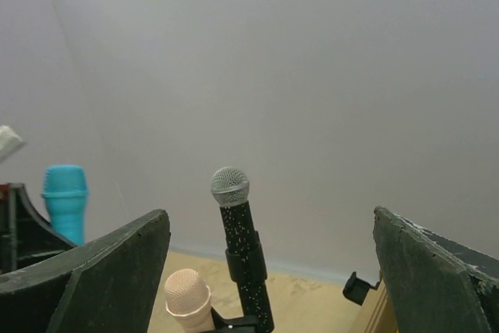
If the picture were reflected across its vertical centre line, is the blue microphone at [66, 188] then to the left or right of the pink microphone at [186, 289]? right
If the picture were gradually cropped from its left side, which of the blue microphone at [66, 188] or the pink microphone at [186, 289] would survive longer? the pink microphone
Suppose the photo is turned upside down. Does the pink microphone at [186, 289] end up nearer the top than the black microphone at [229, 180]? yes
